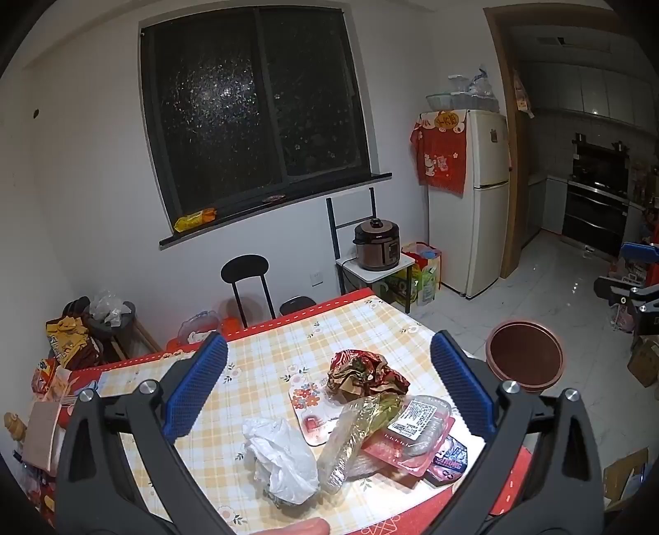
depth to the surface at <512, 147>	1.35 meters
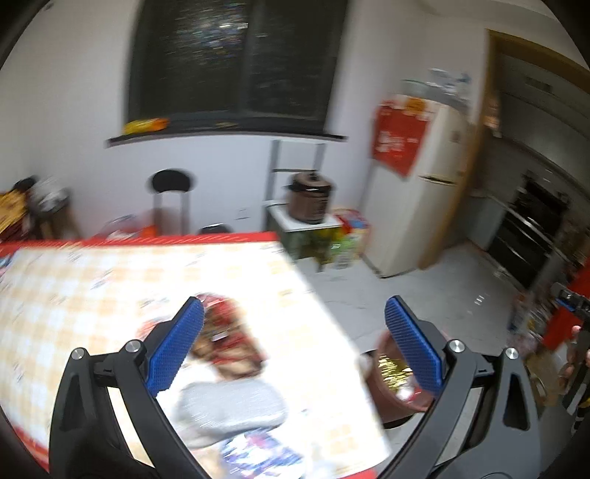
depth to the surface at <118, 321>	0.34 meters
